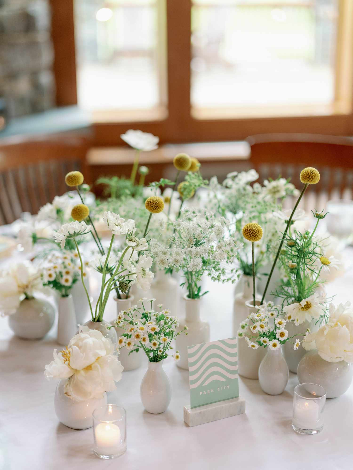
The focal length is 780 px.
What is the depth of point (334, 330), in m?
1.266
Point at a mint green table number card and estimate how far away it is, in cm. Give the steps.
Position in the image: (213, 371)
Edges: (206, 404), (220, 339)
Size in pixels = sqrt((220 - 206)^2 + (404 - 339)^2) = 66 px
Real size: about 10.6 cm
Distance from the camera = focal length * real size / size in pixels = 780 * 10.6 / 66 = 125.3 cm
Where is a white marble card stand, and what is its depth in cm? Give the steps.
Position in the image: (213, 411)
Edges: (184, 418), (244, 404)
Size in pixels = sqrt((244 - 184)^2 + (418 - 404)^2) = 62 px
Real size: about 10.1 cm
Distance from the camera = focal length * real size / size in pixels = 780 * 10.1 / 62 = 127.1 cm
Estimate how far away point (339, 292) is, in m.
1.703
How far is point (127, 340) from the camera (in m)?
1.228
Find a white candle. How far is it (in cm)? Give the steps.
Position in the image: (306, 414)
Edges: (303, 399), (308, 428)
Size in pixels = sqrt((308 - 303)^2 + (428 - 399)^2) = 29 px
Real size: about 4.7 cm
Distance from the camera = focal length * real size / size in pixels = 780 * 4.7 / 29 = 126.4 cm
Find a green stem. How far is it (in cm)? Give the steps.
Position in the image: (282, 240)
Edges: (261, 303), (305, 182)
Size in pixels = sqrt((305 - 261)^2 + (303 - 182)^2) = 129 px
Real size: about 21.3 cm
Distance from the camera = focal length * real size / size in pixels = 780 * 21.3 / 129 = 128.8 cm
